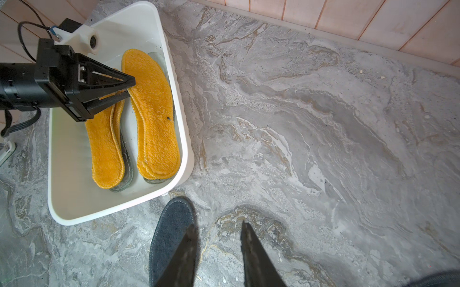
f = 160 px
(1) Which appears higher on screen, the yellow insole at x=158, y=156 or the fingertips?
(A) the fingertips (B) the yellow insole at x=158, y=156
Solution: B
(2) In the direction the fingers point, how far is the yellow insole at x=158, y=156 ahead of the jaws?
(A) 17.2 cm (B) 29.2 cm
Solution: A
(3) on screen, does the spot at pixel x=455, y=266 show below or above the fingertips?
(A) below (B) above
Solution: A
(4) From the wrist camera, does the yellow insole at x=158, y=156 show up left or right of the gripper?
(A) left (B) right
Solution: A
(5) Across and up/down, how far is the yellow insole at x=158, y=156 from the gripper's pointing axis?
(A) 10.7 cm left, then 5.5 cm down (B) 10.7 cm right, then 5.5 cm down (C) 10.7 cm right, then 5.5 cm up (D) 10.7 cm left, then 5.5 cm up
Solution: A
